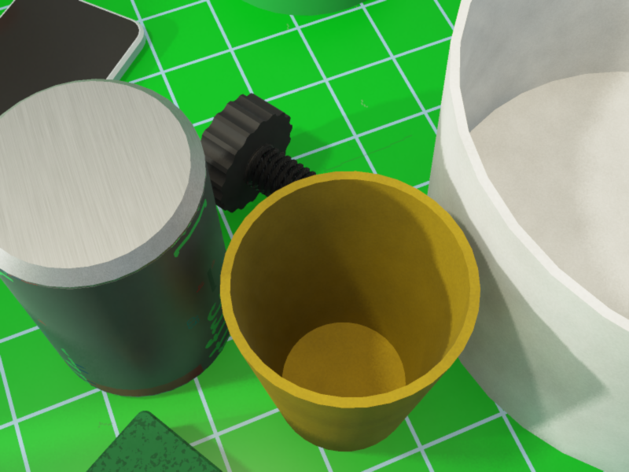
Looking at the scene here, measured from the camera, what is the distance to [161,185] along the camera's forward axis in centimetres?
25.7

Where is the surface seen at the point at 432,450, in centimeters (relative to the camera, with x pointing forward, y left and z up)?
(33.0, -4.5, -8.1)

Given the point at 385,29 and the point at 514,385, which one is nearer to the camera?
the point at 514,385

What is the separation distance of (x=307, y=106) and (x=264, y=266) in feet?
0.45

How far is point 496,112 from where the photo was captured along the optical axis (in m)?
0.40

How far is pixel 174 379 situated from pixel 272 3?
0.649 ft

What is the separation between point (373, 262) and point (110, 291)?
0.10m

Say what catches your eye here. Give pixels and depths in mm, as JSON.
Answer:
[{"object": "cup", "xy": [349, 302], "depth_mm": 337}]

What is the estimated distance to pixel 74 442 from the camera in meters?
0.33

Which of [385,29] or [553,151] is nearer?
[553,151]

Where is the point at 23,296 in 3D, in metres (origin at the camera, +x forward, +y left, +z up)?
(0.264, 0.089, -0.018)

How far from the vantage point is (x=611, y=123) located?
1.294ft

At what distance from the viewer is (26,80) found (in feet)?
1.32

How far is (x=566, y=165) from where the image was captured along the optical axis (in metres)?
0.38

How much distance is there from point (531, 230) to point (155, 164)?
178 mm

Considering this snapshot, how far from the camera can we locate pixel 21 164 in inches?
10.29

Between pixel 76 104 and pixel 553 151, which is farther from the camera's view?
pixel 553 151

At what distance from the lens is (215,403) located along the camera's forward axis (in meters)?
0.34
